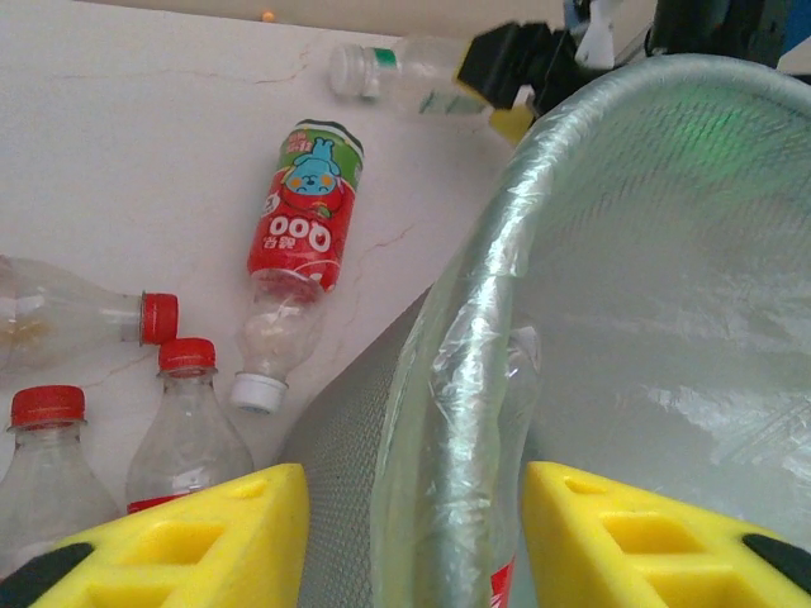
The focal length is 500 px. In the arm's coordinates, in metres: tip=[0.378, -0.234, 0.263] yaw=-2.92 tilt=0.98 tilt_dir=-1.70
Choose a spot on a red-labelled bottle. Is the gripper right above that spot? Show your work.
Red-labelled bottle: at (193, 450)
Where the gripper would land: (414, 488)
Gap right in the picture ≈ -0.028 m
Gap up in the picture ≈ 0.034 m
Picture right, in the arm's axes = (cos(yaw), sin(yaw)) = (cos(-2.92), sin(-2.92)) = (-0.976, -0.220)
Picture up, in the arm's axes = (-sin(yaw), cos(yaw)) = (0.220, -0.976)
Move = gap right * picture right + gap up * picture up = -0.028 * (-0.976, -0.220) + 0.034 * (0.220, -0.976) = (0.035, -0.027) m
Goal = tip + move = (0.378, -0.234) + (0.035, -0.027) = (0.413, -0.261) m
Distance to move = sqrt(0.035^2 + (-0.027)^2) = 0.044 m
Lined up (within 0.02 m)? 0.044 >= 0.02, so no
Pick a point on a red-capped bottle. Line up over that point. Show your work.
Red-capped bottle: at (55, 499)
Where the gripper would land: (414, 488)
Gap right in the picture ≈ -0.084 m
Gap up in the picture ≈ 0.009 m (measured parallel to the ground, though from here the point appears below the landing spot)
Picture right, in the arm's axes = (cos(yaw), sin(yaw)) = (cos(-2.92), sin(-2.92)) = (-0.976, -0.220)
Picture up, in the arm's axes = (-sin(yaw), cos(yaw)) = (0.220, -0.976)
Move = gap right * picture right + gap up * picture up = -0.084 * (-0.976, -0.220) + 0.009 * (0.220, -0.976) = (0.084, 0.010) m
Goal = tip + move = (0.378, -0.234) + (0.084, 0.010) = (0.462, -0.224) m
Distance to move = sqrt(0.084^2 + 0.010^2) = 0.085 m
Already lined up (within 0.02 m)? 0.085 >= 0.02, so no
